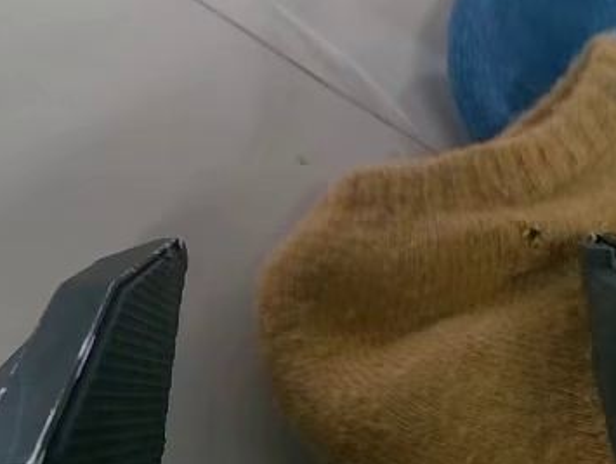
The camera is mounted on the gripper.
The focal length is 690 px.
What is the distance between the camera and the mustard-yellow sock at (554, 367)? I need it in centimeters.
9.6
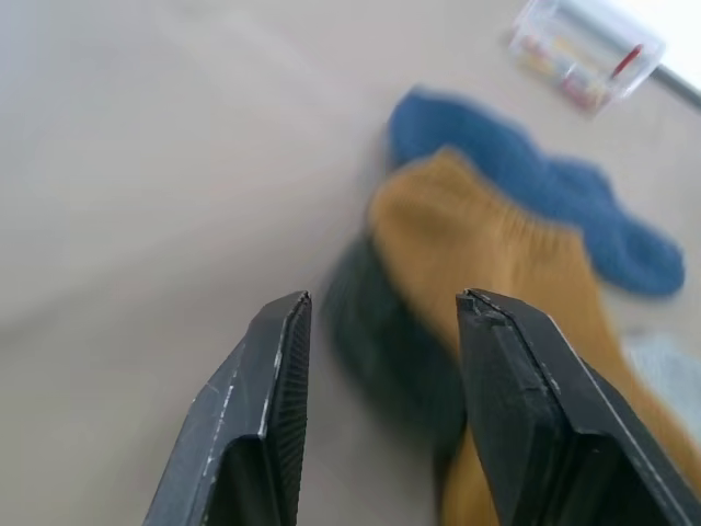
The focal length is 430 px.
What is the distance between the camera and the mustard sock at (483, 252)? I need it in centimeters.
13.4
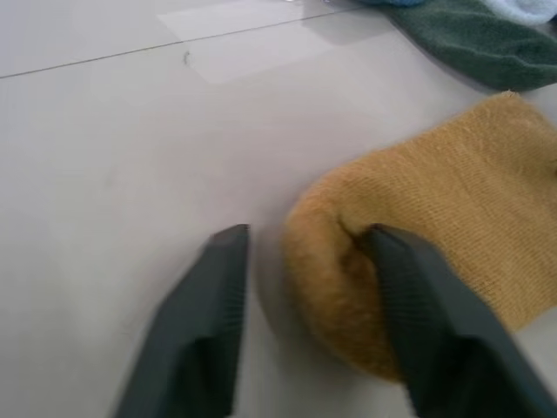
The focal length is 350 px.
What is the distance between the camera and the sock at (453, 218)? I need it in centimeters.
11.8
